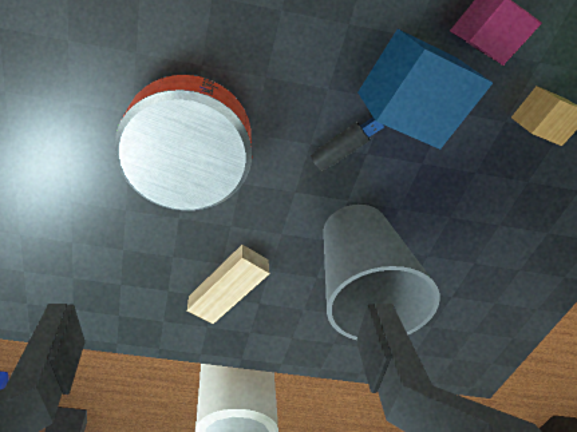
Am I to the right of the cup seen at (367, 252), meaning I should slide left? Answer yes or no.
No
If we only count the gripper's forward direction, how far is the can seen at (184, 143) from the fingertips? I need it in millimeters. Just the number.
148
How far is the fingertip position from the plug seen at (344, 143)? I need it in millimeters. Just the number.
190
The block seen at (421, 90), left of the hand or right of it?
right
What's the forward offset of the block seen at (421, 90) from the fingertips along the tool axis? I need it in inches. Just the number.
5.5
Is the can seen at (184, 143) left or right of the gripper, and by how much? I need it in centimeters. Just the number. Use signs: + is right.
-2.4
